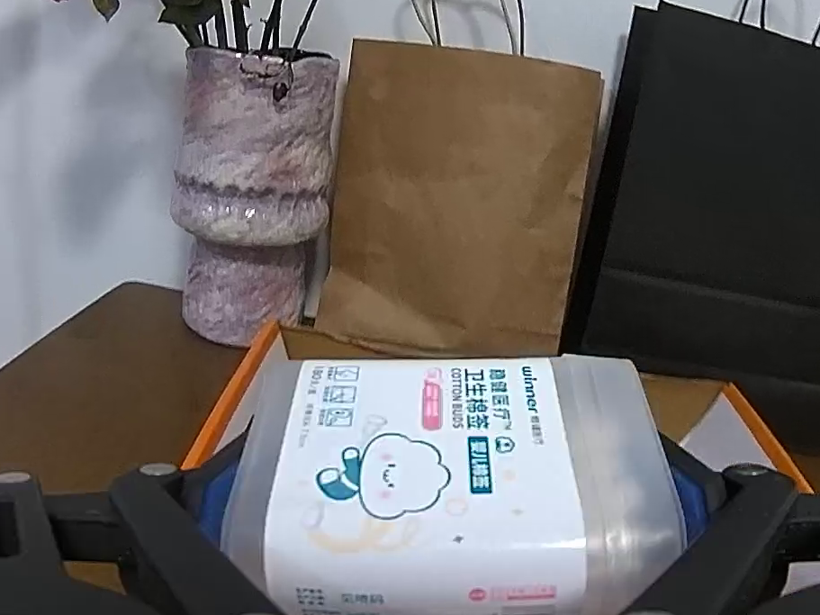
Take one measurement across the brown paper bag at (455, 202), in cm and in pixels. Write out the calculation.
True span ≈ 20.0 cm
Opposite edges: (335, 188), (580, 217)
Span in pixels = √((580 − 335)² + (217 − 188)²) = 247 px
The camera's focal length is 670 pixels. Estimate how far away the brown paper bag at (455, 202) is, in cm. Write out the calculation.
Distance from the camera = focal length × true span ÷ span in pixels = 670 × 20.0 ÷ 247 = 54.3 cm
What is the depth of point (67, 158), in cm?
61.0
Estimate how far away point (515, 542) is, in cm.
9.0
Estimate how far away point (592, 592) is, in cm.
8.8
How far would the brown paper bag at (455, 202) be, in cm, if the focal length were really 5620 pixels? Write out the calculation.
Distance from the camera = focal length × true span ÷ span in pixels = 5620 × 20.0 ÷ 247 = 455.1 cm
